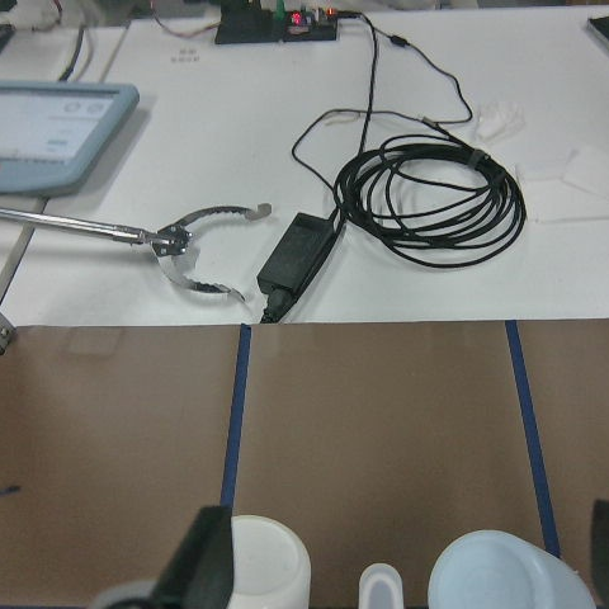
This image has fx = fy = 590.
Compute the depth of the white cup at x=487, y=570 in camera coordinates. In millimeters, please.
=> about 276 mm
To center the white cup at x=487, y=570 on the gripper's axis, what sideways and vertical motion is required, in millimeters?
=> right: 45 mm and down: 79 mm
